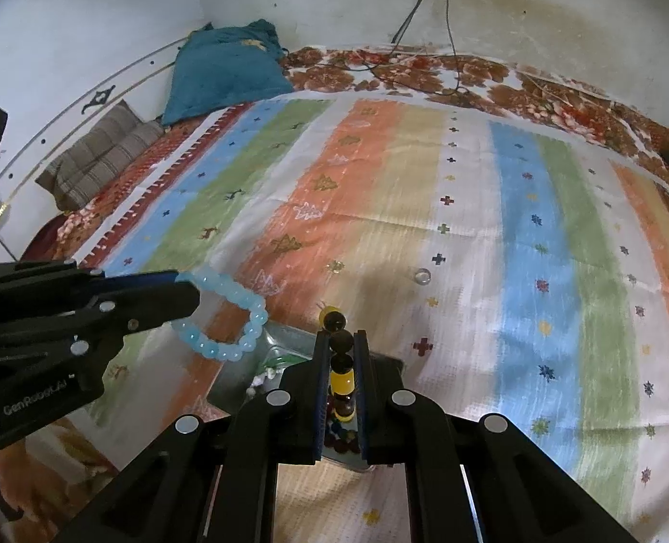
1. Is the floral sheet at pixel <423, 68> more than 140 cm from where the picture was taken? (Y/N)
N.
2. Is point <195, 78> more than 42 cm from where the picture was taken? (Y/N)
Y.
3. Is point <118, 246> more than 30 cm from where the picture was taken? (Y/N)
Y.
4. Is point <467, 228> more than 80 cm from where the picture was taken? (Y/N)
N.
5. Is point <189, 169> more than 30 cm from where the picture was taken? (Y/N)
Y.
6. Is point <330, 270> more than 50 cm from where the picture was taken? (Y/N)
N.
